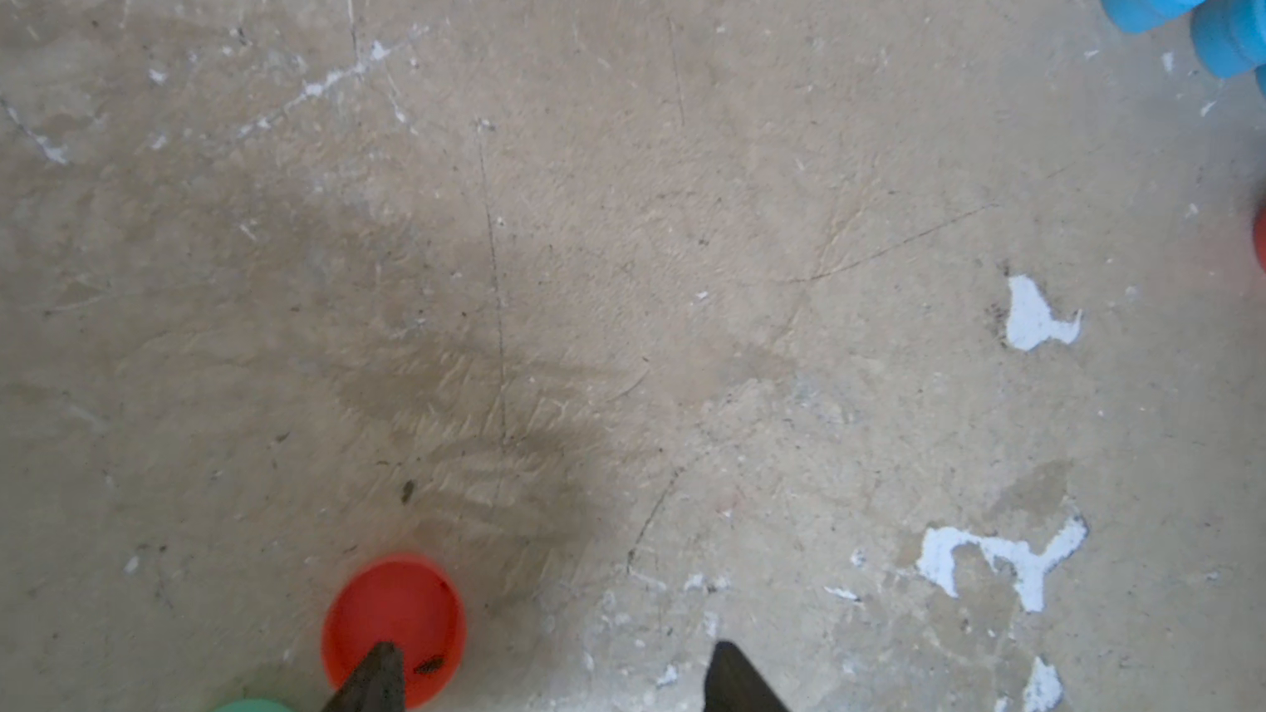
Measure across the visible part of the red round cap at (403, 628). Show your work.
Actual size ~ 2.7 cm
Opposite edges: (329, 609), (464, 645)
Apparent size = sqrt((464 - 329)**2 + (645 - 609)**2) = 140 px
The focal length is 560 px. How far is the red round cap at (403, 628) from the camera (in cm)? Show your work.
Distance = focal length * actual size / apparent size = 560 * 2.7 / 140 = 10.8 cm
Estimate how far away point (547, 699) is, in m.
0.12
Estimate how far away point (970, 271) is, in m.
0.16
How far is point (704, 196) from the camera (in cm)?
13.9
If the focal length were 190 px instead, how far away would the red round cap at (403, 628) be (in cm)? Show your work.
Distance = focal length * actual size / apparent size = 190 * 2.7 / 140 = 3.7 cm
